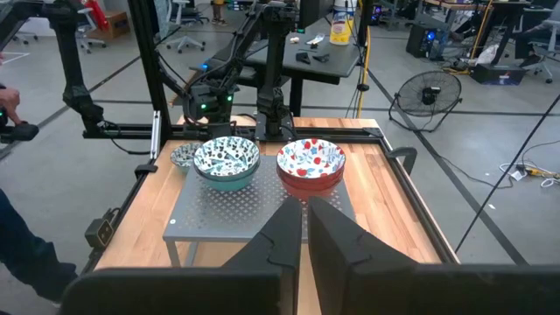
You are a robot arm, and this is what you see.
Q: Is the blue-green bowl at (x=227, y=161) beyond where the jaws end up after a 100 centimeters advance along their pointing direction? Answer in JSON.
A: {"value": false}
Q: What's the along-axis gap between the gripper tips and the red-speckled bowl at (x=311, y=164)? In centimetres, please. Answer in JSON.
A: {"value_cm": 36.7}
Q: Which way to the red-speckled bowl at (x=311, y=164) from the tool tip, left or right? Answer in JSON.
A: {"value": "right"}
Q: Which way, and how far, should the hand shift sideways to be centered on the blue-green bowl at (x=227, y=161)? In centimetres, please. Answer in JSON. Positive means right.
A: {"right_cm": -10.3}
